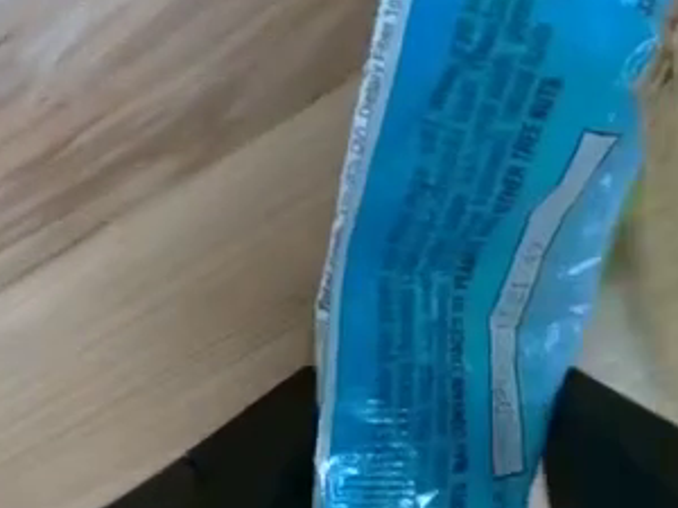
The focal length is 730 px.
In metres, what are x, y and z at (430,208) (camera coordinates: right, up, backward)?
(0.010, 0.005, -0.077)

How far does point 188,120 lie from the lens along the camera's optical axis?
96 millimetres

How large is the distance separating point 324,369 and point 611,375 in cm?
5.2

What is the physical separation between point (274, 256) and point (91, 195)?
0.03 m

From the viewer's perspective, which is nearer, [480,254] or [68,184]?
[480,254]

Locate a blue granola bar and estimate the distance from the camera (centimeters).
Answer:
(468, 290), 8.0 centimeters

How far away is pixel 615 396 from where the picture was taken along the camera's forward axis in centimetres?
9.0

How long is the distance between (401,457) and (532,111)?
0.04m

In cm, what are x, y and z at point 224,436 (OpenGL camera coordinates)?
(-1.2, -2.0, -8.0)

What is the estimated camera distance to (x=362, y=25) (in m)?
0.09

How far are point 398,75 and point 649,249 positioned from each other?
2.00 inches

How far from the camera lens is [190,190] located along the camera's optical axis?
0.10m

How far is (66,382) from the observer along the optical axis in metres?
0.11

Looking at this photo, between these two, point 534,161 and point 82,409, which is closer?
point 534,161

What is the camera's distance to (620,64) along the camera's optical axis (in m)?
0.07

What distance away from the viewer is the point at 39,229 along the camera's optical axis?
0.10 m

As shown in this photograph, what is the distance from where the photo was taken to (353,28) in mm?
92
